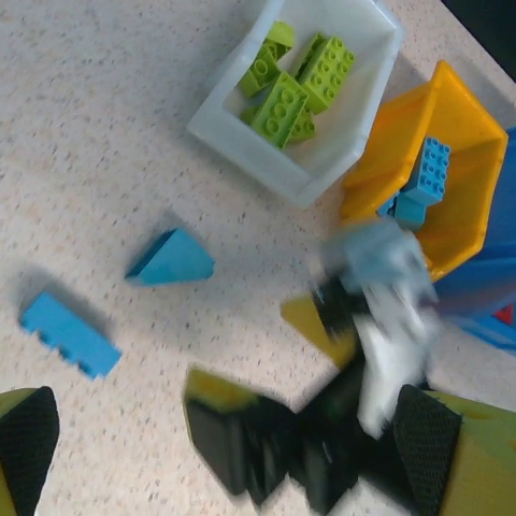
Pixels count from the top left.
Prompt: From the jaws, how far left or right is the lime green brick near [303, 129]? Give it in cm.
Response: Right 6.6 centimeters

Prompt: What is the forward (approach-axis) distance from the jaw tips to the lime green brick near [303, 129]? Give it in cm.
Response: Roughly 31.5 centimeters

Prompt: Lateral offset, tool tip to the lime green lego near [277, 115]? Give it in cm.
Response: Right 3.9 centimeters

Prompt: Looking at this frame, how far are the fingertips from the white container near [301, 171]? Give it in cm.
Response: Roughly 27.1 centimeters

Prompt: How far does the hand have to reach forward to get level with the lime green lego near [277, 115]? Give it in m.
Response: Roughly 0.289 meters

